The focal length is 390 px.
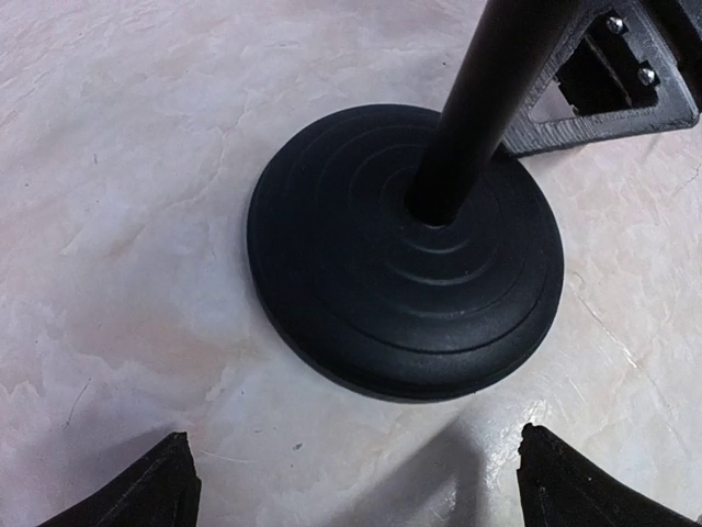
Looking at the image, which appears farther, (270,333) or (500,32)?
(270,333)

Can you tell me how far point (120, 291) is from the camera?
0.11 metres

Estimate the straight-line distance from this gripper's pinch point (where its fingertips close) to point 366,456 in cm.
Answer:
1.1

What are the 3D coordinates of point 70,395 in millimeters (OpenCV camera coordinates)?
(-90, 42, 97)

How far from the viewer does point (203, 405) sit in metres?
0.10

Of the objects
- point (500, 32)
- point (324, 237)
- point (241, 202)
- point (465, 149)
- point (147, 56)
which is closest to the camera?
point (500, 32)

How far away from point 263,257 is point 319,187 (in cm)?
2.8

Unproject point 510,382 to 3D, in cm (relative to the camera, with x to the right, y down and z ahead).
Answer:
(5.3, 4.0, 11.8)

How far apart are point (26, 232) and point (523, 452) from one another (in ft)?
0.62

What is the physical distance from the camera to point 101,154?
0.447ft

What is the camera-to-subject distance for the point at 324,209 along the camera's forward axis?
0.12m

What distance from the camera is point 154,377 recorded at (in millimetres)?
105

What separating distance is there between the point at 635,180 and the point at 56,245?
28.0 cm

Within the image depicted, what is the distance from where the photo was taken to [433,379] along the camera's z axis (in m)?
0.11

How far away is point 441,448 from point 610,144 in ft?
0.63

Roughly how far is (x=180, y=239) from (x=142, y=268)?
0.02 metres

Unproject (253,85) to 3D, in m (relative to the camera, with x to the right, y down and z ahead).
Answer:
(-0.045, -0.082, 0.161)

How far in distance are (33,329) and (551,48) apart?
17.1 centimetres

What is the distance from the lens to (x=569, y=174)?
16.5cm

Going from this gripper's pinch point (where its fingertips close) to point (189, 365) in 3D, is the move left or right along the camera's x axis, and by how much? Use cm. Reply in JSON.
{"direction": "left", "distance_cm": 5.1}

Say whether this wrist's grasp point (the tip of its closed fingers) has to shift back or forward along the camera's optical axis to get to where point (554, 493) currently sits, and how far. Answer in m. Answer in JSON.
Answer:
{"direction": "back", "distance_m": 0.020}

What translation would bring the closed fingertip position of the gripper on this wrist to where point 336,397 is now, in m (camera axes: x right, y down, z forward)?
(-0.006, -0.011, 0.016)

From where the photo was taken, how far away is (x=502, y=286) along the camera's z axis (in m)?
0.12

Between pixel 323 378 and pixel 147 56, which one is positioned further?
pixel 147 56

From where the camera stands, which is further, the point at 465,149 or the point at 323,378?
the point at 323,378

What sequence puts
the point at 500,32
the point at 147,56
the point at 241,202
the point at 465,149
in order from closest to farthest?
1. the point at 500,32
2. the point at 465,149
3. the point at 241,202
4. the point at 147,56

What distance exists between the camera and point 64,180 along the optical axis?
0.422ft
